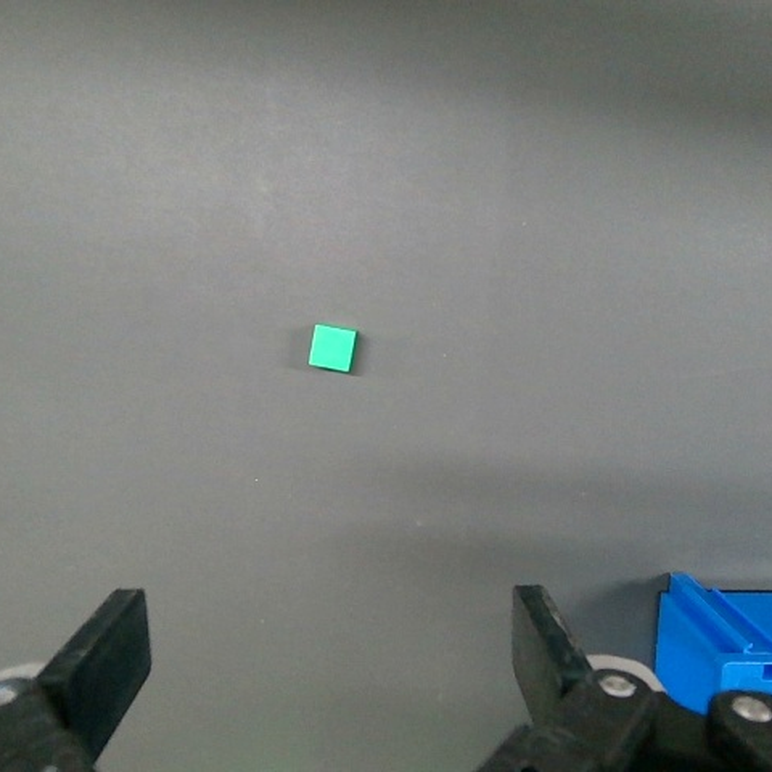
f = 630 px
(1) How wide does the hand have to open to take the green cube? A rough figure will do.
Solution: Around 4 centimetres.
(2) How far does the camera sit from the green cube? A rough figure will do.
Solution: Around 55 centimetres.
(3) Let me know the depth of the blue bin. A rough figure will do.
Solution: Around 46 centimetres.
